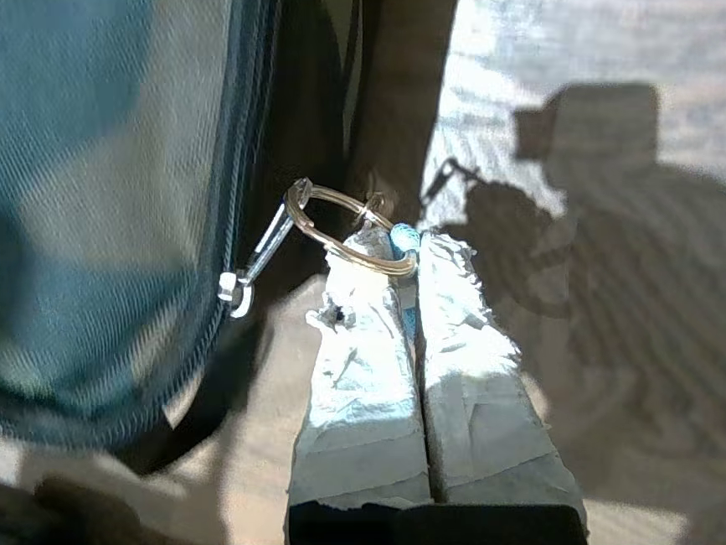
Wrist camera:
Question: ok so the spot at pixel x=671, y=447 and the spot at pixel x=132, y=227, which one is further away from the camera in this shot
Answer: The spot at pixel x=671, y=447

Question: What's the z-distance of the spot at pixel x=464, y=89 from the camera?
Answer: 27.6 centimeters

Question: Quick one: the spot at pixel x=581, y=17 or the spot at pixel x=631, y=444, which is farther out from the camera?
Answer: The spot at pixel x=631, y=444

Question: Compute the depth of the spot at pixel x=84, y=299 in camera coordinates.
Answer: 14.3 centimeters

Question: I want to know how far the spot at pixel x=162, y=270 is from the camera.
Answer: 13.9 centimeters

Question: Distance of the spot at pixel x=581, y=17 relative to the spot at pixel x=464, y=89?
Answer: 6.2 centimeters

